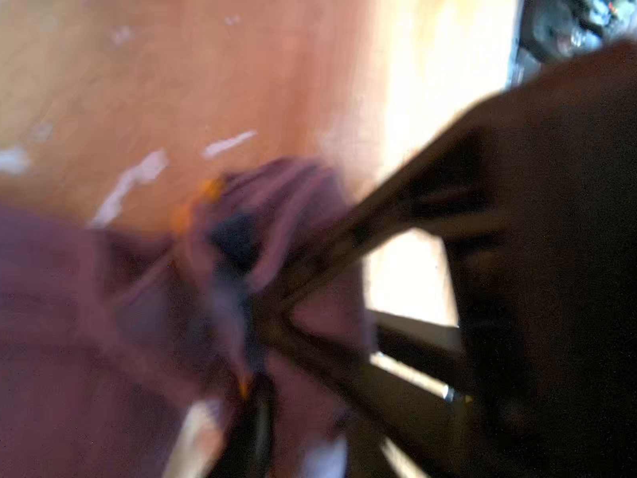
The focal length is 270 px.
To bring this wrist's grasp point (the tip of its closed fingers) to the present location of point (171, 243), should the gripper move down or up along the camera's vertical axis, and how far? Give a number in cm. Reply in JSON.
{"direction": "up", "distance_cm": 4.6}

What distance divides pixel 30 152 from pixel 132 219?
2.9 centimetres

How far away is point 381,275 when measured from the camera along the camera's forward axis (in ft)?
0.443

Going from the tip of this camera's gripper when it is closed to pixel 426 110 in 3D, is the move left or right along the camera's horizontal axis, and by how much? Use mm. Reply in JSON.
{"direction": "right", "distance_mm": 62}

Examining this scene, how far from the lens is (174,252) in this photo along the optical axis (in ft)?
0.268

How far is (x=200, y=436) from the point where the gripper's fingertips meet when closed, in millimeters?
42

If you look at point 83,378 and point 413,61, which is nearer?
point 83,378

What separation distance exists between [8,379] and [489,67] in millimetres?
241

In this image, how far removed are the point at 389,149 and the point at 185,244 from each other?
0.320 ft

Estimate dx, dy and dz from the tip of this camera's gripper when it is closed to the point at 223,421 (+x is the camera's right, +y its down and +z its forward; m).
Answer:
(-0.027, 0.013, 0.000)

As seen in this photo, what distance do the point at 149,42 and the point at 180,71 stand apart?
0.035 ft

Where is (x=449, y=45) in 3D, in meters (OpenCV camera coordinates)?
(0.067, -0.094, 0.140)

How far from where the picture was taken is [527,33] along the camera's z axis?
169 mm

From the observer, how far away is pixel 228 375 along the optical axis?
0.306 ft

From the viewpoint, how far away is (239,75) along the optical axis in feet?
0.298

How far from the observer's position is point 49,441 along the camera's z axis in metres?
0.076

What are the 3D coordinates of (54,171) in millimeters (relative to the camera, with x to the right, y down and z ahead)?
(-74, -18, 69)

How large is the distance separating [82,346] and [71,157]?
5.3cm

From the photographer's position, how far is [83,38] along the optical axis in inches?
2.71

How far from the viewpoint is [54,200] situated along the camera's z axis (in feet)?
0.230

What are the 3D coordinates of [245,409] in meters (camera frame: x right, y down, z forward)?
(-0.020, 0.043, 0.073)

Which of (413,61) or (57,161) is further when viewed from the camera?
(413,61)

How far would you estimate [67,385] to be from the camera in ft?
0.252

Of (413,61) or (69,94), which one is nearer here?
(69,94)

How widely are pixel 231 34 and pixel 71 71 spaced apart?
4.9 centimetres
